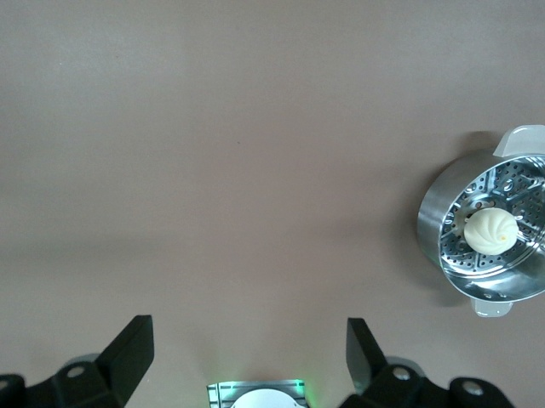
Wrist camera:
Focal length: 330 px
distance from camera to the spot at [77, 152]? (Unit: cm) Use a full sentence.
Seen from the camera, the spot at [77, 152] lies at a depth of 51 cm.
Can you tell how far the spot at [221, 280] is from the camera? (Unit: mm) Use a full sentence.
The spot at [221, 280] lies at roughly 581 mm from the camera.
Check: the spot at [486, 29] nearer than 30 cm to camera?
no
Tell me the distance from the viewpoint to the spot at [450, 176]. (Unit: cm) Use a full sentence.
Measured from the camera, the spot at [450, 176] is 50 cm away.
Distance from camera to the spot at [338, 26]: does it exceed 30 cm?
yes
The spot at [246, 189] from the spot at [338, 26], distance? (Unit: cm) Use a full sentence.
A string stretched from the spot at [246, 189] to the spot at [338, 26] would measure 27 cm.
